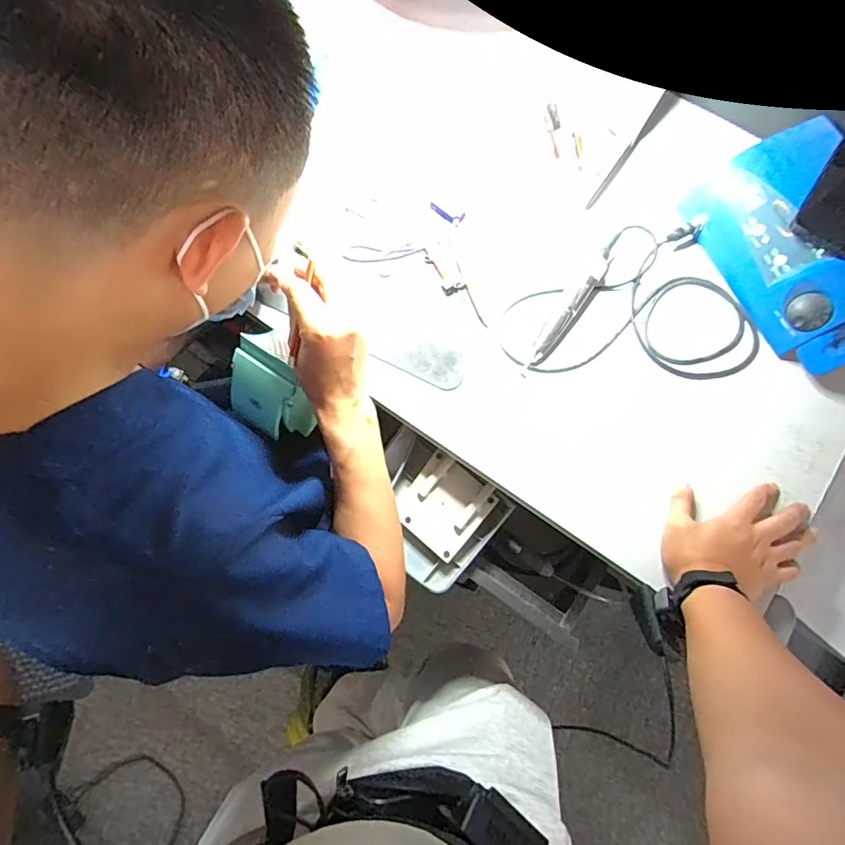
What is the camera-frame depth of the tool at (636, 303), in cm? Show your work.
Edges: (498, 337), (761, 337)
Actual span parallel to the image plane ≈ 31.9 cm
Apparent span = 761 - 498 = 263 px
Focal length ≈ 480 px
Distance from the camera = focal length * actual span / apparent span = 480 * 31.9 / 263 = 58.2 cm
